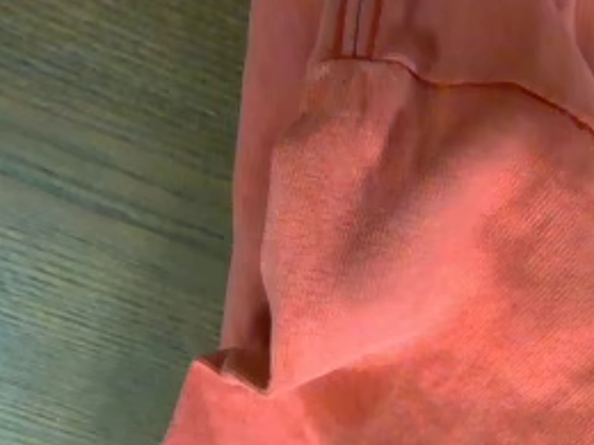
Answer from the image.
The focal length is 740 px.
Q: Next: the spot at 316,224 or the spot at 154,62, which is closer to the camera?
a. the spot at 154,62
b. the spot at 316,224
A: b
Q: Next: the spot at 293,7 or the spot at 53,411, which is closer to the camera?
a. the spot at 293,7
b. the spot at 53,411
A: a
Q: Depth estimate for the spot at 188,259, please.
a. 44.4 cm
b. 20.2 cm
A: b
